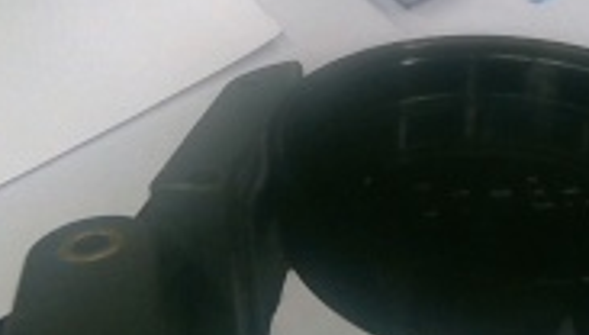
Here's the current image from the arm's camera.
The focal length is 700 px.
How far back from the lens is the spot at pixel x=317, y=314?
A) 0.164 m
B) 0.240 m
A
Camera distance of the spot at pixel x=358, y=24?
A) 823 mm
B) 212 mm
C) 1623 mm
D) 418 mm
B
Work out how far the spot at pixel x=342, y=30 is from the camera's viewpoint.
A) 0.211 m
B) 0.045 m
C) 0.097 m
A
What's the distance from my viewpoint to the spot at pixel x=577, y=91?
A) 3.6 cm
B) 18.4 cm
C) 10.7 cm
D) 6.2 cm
C
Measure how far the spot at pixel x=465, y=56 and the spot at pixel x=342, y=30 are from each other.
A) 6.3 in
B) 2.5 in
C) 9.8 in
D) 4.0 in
D
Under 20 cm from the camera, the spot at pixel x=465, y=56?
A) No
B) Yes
B
